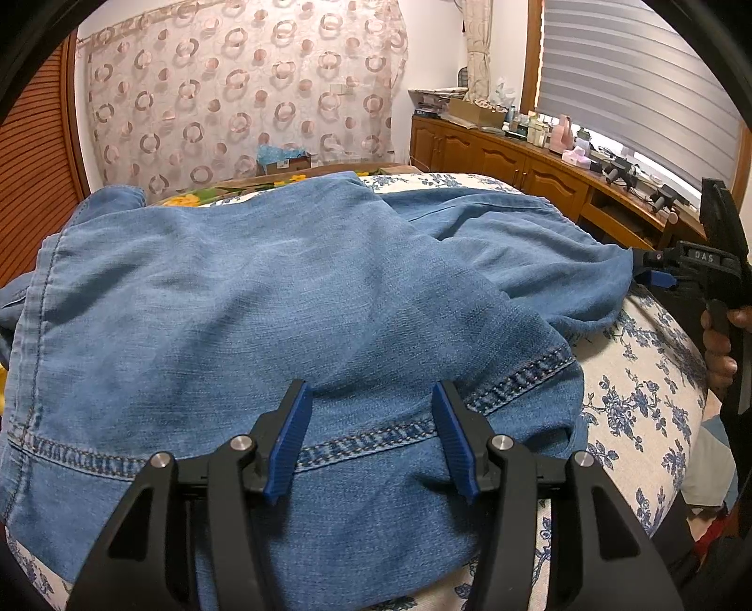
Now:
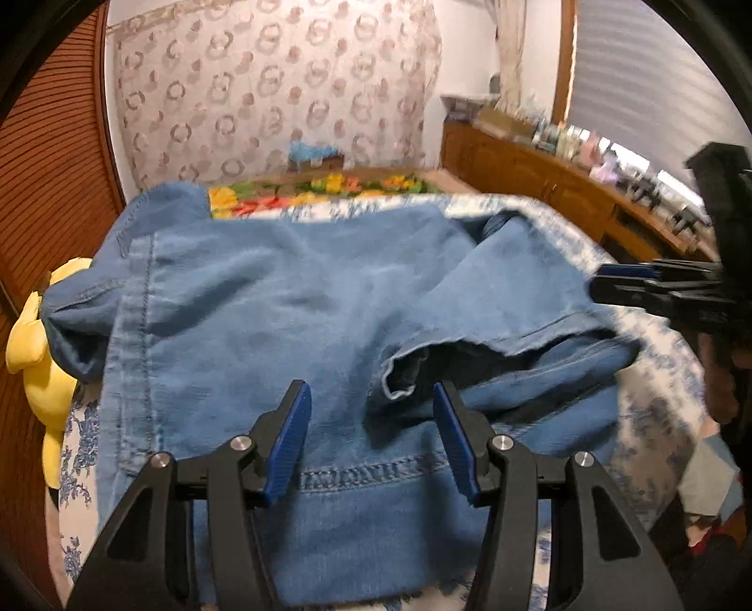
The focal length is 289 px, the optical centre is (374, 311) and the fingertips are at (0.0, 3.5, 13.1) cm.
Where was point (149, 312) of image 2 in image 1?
[45, 300]
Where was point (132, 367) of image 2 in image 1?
[28, 351]
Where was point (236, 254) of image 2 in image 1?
[126, 242]
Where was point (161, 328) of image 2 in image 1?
[54, 315]
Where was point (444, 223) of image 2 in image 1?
[353, 189]
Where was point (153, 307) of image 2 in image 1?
[49, 295]
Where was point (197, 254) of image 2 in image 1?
[93, 245]
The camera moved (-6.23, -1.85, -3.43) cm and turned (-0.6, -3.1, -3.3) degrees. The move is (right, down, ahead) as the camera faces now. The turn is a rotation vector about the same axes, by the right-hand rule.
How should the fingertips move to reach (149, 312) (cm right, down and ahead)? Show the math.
In image 1: (45, 300)
Lens distortion: too large to triangulate
Depth: about 12.9 cm
Right of the camera: about -12.9 cm
Down from the camera: about 0.0 cm
From the fingertips = (right, down, depth) - fingertips = (-12.9, 0.0, 12.9) - (0.0, 3.5, 13.1) = (-12.9, -3.5, -0.2) cm
Is that point where the fingertips would close? no
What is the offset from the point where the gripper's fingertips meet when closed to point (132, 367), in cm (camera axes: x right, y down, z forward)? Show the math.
In image 1: (28, 351)
Lens distortion: too large to triangulate
Depth: about 11.1 cm
Right of the camera: about -12.8 cm
Down from the camera: about 3.0 cm
From the fingertips = (right, down, depth) - fingertips = (-12.8, 3.0, 11.1) - (0.0, 3.5, 13.1) = (-12.8, -0.5, -2.0) cm
Is that point where the fingertips would close? no
